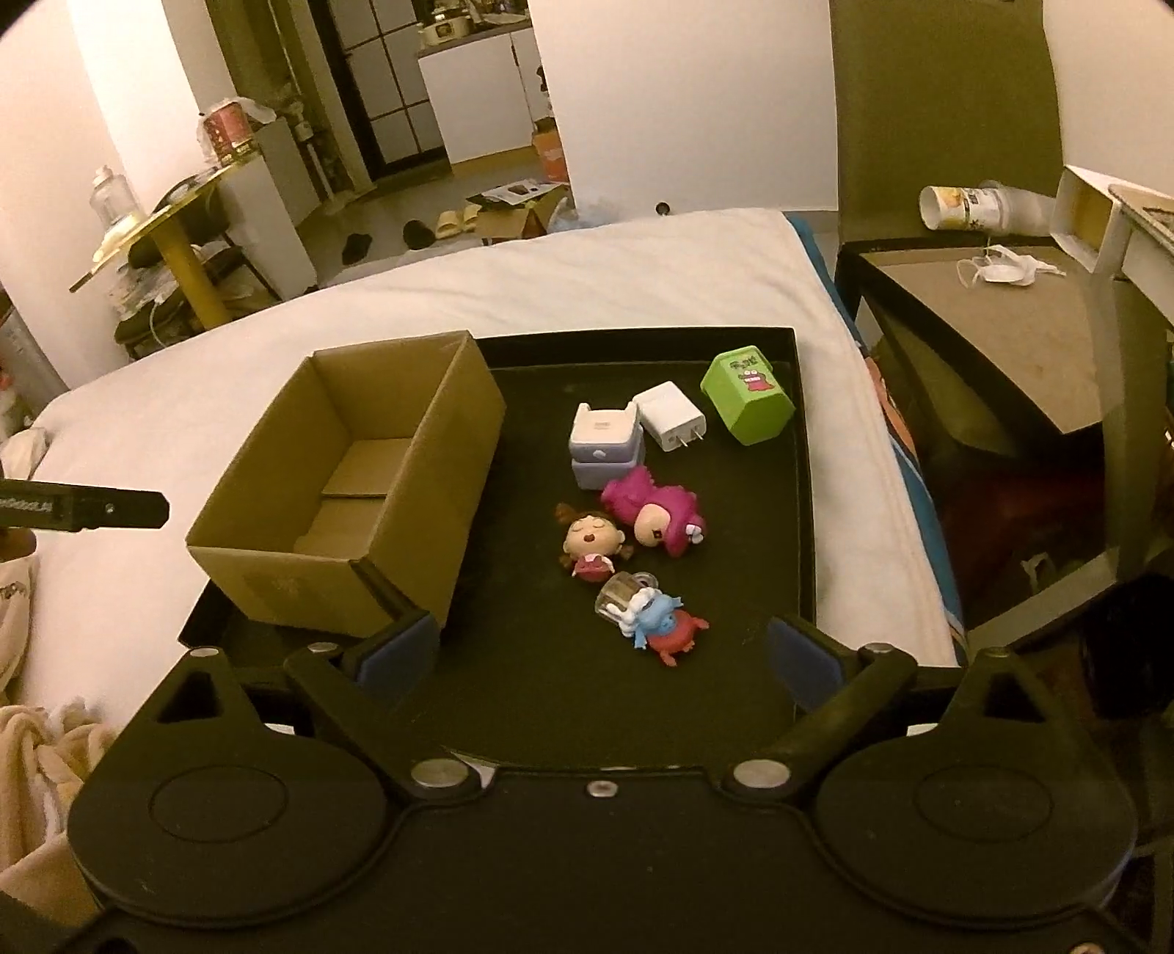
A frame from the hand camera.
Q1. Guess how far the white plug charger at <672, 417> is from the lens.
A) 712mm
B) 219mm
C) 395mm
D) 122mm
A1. C) 395mm

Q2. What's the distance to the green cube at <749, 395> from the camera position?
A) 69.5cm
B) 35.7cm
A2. B) 35.7cm

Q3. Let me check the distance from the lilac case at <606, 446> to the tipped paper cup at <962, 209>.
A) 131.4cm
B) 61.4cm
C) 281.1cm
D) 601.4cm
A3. B) 61.4cm

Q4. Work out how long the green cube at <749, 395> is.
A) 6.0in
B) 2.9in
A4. B) 2.9in

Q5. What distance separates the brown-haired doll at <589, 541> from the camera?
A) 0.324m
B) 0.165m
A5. A) 0.324m

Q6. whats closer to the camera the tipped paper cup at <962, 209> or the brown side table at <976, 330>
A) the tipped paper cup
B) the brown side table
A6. B) the brown side table

